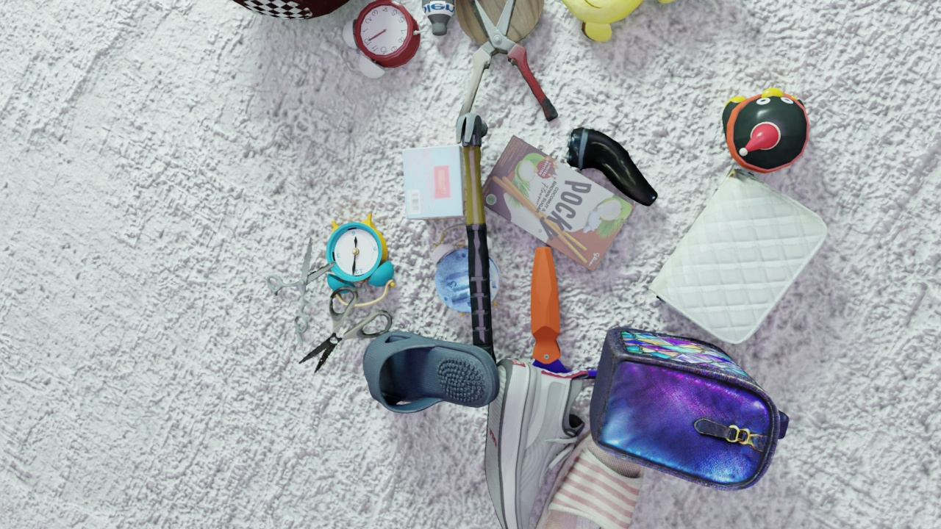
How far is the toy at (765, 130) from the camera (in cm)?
81.0
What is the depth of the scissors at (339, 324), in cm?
96.6
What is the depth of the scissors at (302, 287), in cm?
97.7
